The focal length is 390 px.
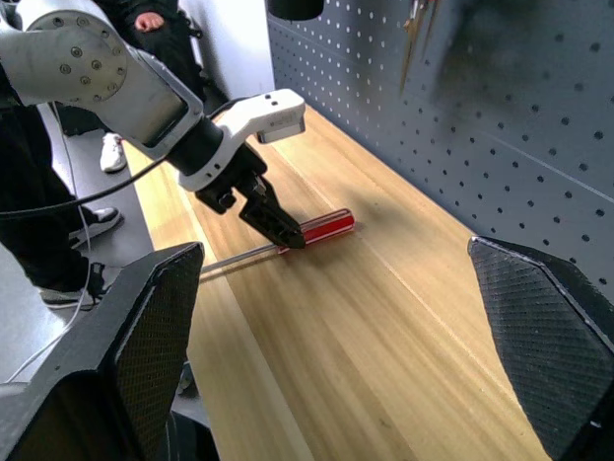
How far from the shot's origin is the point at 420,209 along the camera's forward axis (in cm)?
43.2

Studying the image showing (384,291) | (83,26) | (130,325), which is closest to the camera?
(130,325)

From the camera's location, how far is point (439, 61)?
0.376 meters

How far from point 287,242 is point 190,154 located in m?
0.129

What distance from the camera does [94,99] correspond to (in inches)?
10.23

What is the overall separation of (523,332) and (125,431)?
77mm

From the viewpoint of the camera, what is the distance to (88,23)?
9.04 inches

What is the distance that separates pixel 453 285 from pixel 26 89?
35.5 centimetres

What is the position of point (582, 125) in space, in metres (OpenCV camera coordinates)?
(0.199, -0.075, 0.279)

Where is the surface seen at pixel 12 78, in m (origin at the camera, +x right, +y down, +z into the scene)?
(-0.177, -0.091, 0.227)

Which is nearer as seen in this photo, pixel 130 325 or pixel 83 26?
pixel 130 325

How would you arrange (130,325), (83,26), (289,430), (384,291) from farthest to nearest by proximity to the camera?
1. (384,291)
2. (289,430)
3. (83,26)
4. (130,325)

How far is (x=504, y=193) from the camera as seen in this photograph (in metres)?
0.375

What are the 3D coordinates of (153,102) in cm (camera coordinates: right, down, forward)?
(-11.4, -9.5, 28.5)

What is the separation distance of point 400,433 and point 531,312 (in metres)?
0.224

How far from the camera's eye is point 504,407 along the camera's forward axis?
27.0cm

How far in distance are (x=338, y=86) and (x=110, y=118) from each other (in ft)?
1.234

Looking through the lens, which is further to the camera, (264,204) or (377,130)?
(377,130)

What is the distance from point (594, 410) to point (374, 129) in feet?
1.647

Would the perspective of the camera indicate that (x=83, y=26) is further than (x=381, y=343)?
No

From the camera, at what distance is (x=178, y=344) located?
0.081 meters

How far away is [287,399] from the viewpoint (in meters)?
0.287

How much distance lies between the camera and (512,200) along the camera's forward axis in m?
0.368
